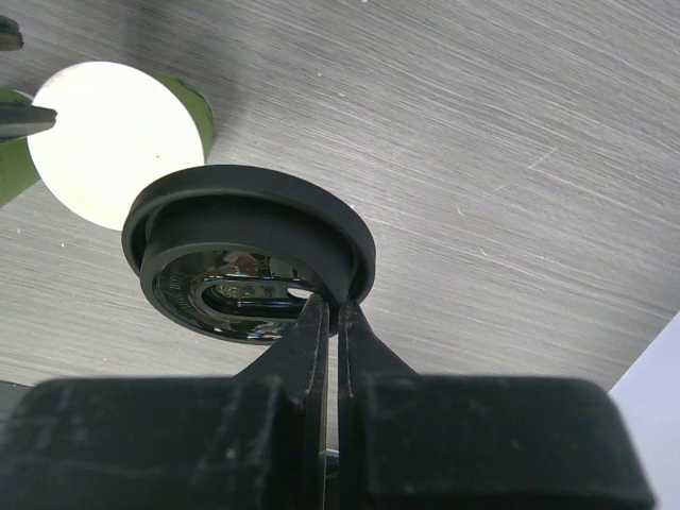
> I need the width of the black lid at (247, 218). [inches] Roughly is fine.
~3 in
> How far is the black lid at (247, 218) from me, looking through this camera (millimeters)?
~120 mm
